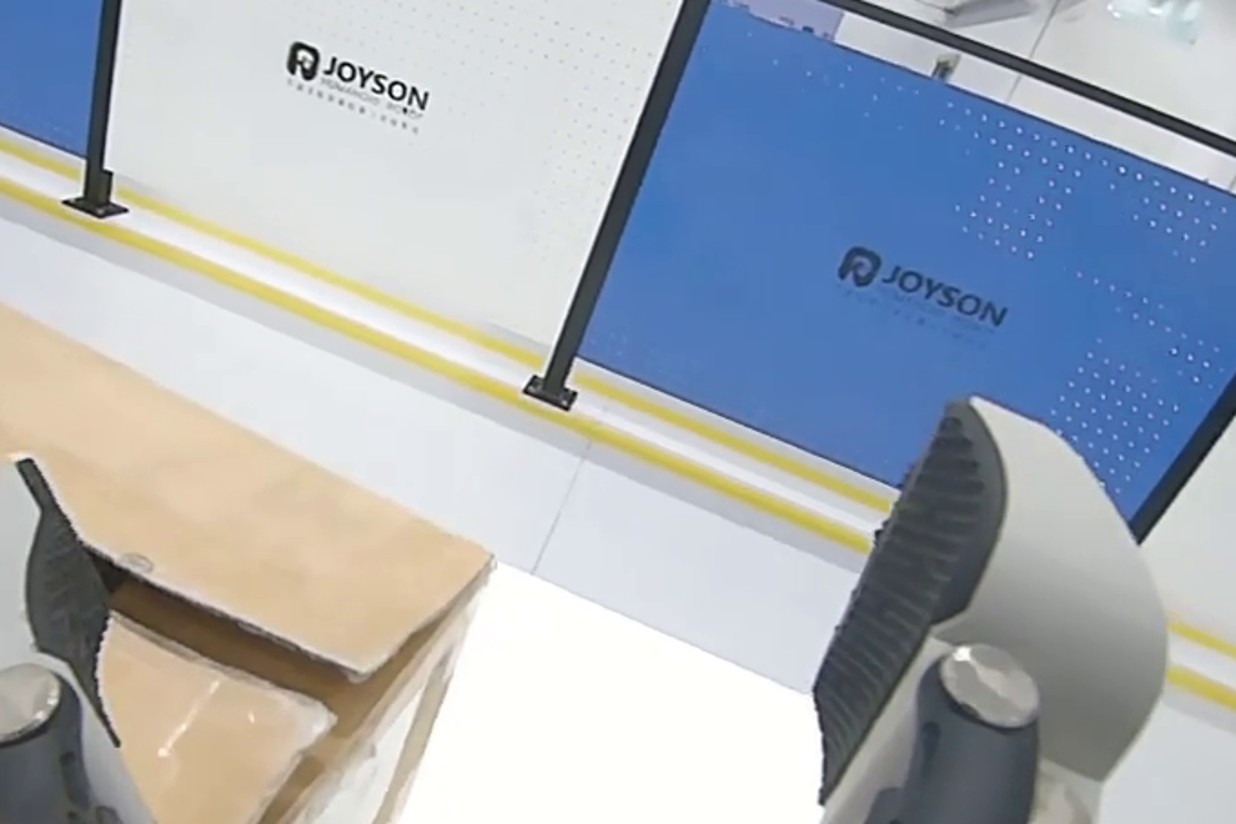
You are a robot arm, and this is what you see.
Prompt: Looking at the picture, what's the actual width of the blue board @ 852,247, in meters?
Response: 0.93 m

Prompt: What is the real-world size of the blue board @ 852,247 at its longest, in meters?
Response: 1.40 m

